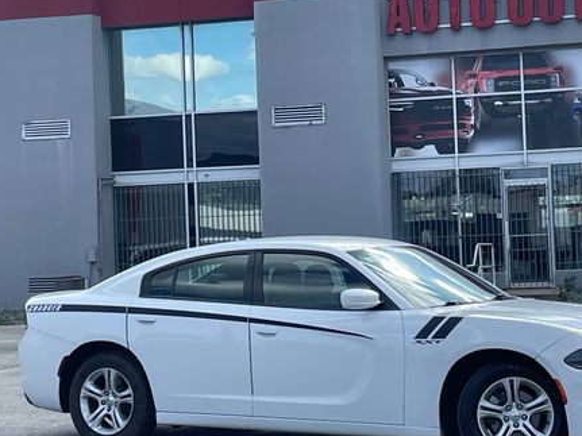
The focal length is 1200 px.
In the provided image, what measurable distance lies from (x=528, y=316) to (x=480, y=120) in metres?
16.9

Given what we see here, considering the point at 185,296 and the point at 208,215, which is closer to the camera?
the point at 185,296

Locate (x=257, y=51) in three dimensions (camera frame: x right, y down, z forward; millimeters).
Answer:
(-691, -3401, 24593)

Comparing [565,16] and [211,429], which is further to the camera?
[565,16]

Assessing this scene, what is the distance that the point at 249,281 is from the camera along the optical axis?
8598 mm

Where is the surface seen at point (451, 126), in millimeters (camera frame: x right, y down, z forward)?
(3268, -1867, 24410)

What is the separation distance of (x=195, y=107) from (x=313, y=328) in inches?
712

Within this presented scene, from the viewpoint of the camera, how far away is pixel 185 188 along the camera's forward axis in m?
25.8

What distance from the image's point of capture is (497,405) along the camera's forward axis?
764 centimetres

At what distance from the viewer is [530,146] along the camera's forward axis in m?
24.1

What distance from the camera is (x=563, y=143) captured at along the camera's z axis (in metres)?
23.9

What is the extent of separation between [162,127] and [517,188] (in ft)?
25.3

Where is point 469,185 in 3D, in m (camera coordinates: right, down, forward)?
(3.59, -0.65, 24.20)

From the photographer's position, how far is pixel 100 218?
25678 millimetres

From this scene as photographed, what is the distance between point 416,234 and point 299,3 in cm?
527

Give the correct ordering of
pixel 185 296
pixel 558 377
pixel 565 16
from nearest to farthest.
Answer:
pixel 558 377
pixel 185 296
pixel 565 16

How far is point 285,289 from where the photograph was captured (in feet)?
27.8

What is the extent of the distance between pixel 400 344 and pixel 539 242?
1638cm

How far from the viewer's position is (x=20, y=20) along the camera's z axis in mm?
25832

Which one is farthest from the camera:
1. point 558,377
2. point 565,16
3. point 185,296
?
point 565,16

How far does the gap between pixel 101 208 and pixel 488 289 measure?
17582 mm

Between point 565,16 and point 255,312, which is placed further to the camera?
point 565,16

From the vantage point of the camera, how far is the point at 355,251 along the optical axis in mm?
8538
